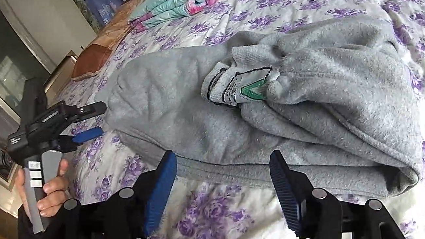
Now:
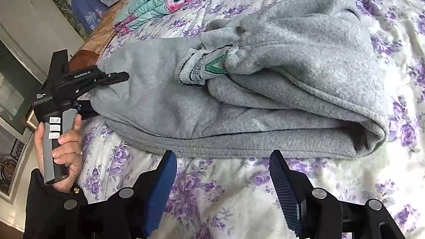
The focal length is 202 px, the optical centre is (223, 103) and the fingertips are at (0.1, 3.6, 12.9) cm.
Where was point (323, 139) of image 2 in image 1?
[360, 179]
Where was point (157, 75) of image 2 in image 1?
[177, 87]
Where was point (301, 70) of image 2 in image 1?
[352, 112]
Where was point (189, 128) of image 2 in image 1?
[218, 153]
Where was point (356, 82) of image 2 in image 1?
[400, 129]
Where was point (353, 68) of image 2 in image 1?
[400, 114]
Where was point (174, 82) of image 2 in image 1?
[199, 97]
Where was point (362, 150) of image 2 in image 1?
[394, 190]
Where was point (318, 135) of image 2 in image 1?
[355, 174]
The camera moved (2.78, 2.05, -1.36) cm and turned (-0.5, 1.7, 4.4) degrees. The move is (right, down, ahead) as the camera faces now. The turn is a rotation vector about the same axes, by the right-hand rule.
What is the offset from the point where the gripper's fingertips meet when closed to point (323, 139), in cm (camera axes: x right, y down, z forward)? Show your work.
Same point in image 1: (360, 179)
Lens distortion: too large to triangulate
Estimated depth ≈ 13.6 cm
Right of the camera ≈ 7.4 cm
Down from the camera ≈ 2.7 cm
From the fingertips = (right, down, depth) - fingertips = (7.4, 2.7, 13.6) - (0.1, 3.6, 12.9) = (7.3, -0.9, 0.7) cm
Between the fingers? no
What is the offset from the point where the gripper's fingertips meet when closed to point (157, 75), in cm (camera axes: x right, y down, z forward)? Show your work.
Same point in image 1: (177, 87)
Lens distortion: too large to triangulate
Estimated depth ≈ 27.7 cm
Right of the camera ≈ -9.6 cm
Down from the camera ≈ -4.0 cm
From the fingertips = (right, down, depth) - fingertips = (-9.6, -4.0, 27.7) - (0.1, 3.6, 12.9) = (-9.7, -7.6, 14.8) cm
Between the fingers? no
